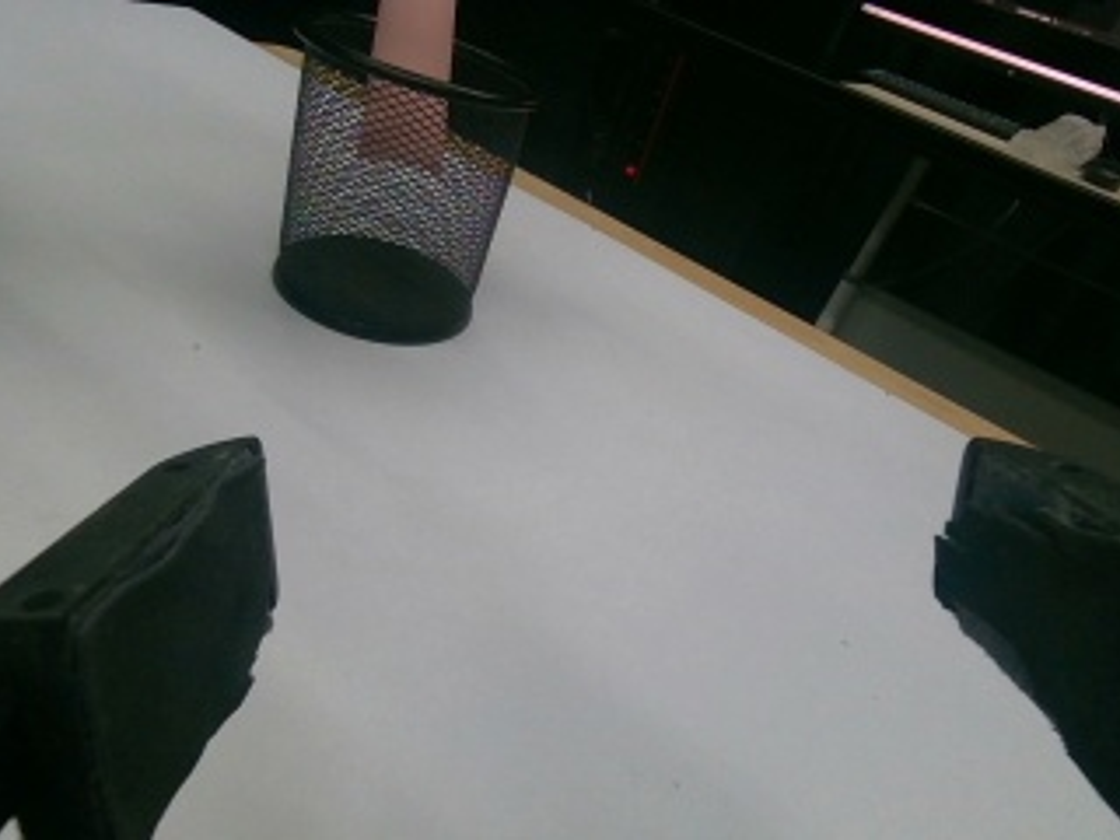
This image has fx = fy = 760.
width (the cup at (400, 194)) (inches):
3.0
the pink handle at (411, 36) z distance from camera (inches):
11.2
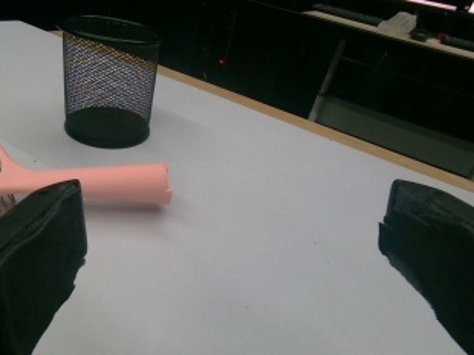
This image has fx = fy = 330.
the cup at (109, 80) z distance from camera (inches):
10.8
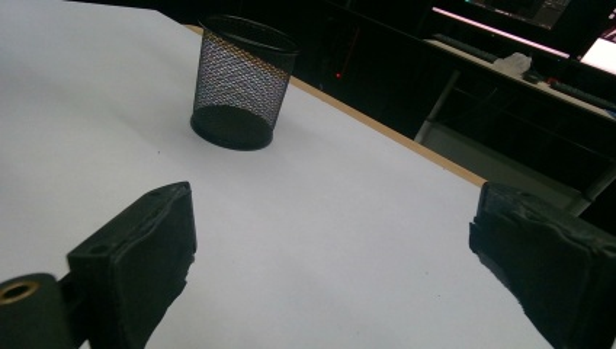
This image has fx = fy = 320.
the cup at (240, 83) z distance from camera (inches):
10.2
